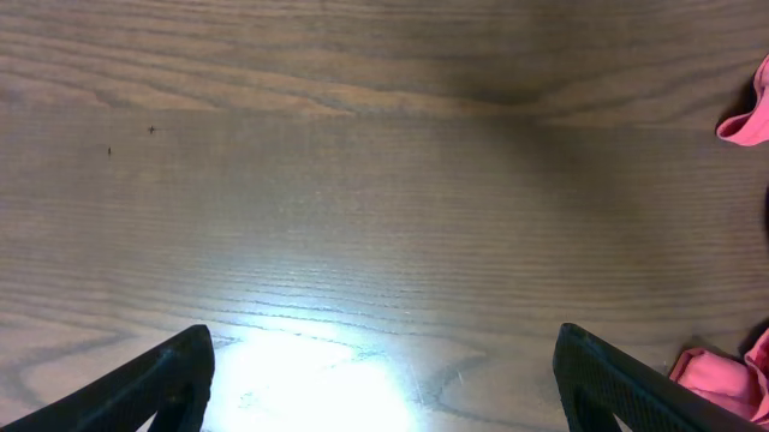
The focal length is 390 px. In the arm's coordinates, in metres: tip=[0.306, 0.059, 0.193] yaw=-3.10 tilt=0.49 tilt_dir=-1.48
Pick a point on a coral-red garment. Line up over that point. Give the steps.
Coral-red garment: pixel (743, 130)
Where the gripper would land: (388, 277)
Gap right in the picture ≈ 0.255 m
Gap up in the picture ≈ 0.111 m
Picture right, in the arm's axes = (cos(yaw), sin(yaw)) = (cos(-3.10), sin(-3.10)) = (-0.999, -0.042)
Picture up, in the arm's axes = (-sin(yaw), cos(yaw)) = (0.042, -0.999)
Move = gap right * picture right + gap up * picture up = 0.255 * (-0.999, -0.042) + 0.111 * (0.042, -0.999) = (-0.250, -0.122) m
Goal = tip + move = (0.306, 0.059) + (-0.250, -0.122) = (0.056, -0.063) m
Length of the move = sqrt((-0.250)^2 + (-0.122)^2) = 0.278 m
Lined up to begin with (within 0.02 m)? 0.278 >= 0.02, so no
